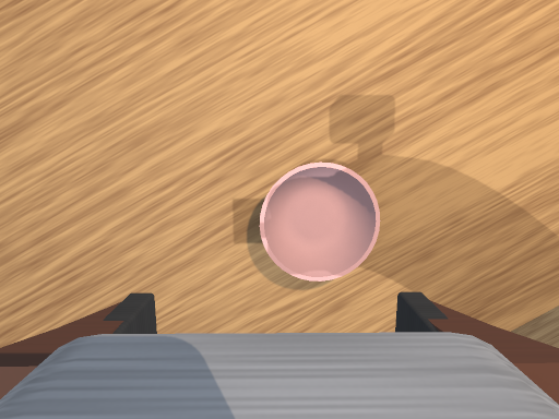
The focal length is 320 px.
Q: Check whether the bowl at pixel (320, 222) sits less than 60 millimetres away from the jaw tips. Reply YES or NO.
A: NO
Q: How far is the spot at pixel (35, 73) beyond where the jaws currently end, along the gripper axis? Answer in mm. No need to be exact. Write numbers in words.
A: one hundred twenty-seven millimetres
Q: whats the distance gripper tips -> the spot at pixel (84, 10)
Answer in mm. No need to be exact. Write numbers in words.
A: two hundred thirty-two millimetres
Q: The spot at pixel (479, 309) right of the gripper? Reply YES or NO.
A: YES
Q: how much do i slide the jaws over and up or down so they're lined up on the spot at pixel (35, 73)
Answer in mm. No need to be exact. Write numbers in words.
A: left: one hundred sixty millimetres / up: one hundred eight millimetres
